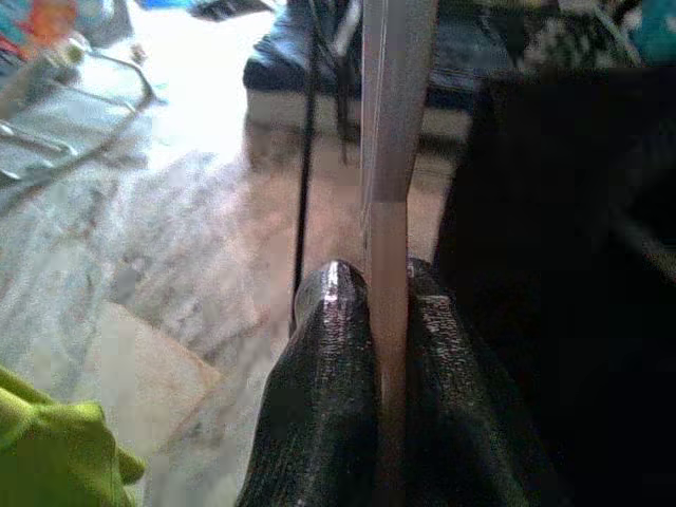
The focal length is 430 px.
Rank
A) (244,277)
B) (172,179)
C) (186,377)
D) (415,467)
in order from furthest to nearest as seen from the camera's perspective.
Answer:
(172,179), (244,277), (186,377), (415,467)

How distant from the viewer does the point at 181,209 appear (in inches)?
43.01

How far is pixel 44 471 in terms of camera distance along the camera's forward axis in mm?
303

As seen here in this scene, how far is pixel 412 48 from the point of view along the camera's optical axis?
0.060 meters

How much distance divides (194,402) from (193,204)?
0.529 metres

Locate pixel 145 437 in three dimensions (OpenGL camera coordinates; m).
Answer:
(-0.332, -0.321, -0.732)

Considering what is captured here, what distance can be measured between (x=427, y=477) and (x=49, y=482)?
35.8 centimetres

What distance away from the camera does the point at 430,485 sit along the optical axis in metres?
0.061

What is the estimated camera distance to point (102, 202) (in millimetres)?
1091

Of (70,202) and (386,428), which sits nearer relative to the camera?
(386,428)

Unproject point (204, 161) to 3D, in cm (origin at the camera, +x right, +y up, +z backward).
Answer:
(-38.7, 25.8, -122.8)

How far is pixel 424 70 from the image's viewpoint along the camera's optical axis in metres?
0.062

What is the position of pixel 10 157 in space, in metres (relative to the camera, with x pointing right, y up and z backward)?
(-0.906, 0.256, -1.172)

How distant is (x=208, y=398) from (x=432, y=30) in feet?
2.691

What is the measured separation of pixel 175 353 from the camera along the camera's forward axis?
0.834m

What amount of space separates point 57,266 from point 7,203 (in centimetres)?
28.0

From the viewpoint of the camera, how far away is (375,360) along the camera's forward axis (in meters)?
0.065

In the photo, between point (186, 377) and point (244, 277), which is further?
point (244, 277)

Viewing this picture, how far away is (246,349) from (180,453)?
21.3cm

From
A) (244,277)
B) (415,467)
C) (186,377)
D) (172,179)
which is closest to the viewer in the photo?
(415,467)

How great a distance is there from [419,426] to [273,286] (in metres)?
0.903

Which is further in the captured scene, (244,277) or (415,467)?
(244,277)

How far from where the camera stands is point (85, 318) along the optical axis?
87.0 cm
